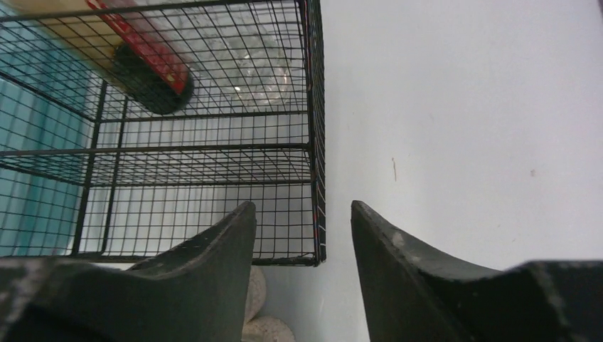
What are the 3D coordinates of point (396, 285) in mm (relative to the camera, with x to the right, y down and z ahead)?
(24, 29, 78)

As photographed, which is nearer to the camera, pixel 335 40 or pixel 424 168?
pixel 424 168

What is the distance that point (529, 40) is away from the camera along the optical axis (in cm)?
34.6

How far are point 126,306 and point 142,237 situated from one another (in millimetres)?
340

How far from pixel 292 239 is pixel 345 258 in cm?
5.9

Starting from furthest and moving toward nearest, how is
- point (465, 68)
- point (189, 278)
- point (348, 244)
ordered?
point (465, 68), point (348, 244), point (189, 278)

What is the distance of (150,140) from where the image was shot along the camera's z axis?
0.370 meters

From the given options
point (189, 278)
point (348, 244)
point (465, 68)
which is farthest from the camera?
point (465, 68)

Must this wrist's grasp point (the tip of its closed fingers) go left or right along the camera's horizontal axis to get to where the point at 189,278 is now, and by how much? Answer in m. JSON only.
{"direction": "left", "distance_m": 0.024}

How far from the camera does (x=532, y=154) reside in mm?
317

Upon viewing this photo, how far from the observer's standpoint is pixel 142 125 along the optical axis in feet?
1.227

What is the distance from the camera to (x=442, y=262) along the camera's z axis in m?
0.075

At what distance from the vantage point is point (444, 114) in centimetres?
33.8

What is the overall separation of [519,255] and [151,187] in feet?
1.313

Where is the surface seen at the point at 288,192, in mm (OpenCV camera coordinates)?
(-17, 22, 337)

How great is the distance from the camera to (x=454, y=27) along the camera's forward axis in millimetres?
361

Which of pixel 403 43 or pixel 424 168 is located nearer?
pixel 424 168

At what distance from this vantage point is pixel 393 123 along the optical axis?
13.46 inches

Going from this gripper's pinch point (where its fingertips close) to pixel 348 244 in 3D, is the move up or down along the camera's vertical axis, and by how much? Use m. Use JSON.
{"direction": "down", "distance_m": 0.057}

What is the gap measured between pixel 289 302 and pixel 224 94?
24.4cm

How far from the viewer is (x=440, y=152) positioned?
32.8 cm

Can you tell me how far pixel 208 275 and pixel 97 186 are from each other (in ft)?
1.153

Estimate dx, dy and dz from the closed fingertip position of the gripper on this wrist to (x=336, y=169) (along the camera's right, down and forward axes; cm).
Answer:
(3.6, -2.1, 18.7)

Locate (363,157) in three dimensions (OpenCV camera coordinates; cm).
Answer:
(6.5, -1.7, 33.7)

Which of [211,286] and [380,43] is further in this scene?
[380,43]

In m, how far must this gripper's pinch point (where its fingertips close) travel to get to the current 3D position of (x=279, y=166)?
0.196

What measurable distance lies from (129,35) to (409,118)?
27.8cm
